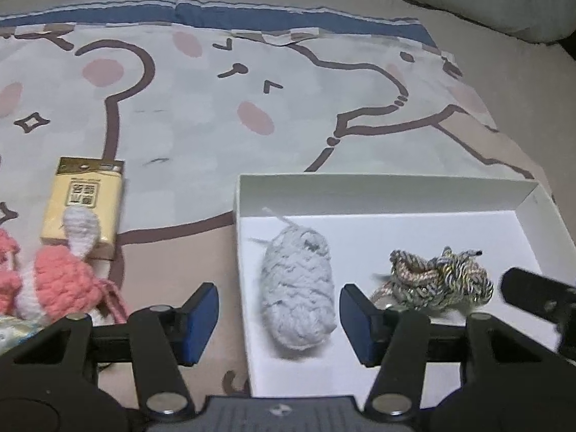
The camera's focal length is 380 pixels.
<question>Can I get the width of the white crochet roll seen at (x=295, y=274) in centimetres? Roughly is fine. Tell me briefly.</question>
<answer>I'd estimate 5cm.</answer>
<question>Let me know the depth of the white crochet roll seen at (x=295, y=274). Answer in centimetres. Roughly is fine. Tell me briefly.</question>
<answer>About 23cm.</answer>
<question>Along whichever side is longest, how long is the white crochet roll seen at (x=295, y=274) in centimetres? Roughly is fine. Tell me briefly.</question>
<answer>I'd put the white crochet roll seen at (x=295, y=274) at 8cm.</answer>
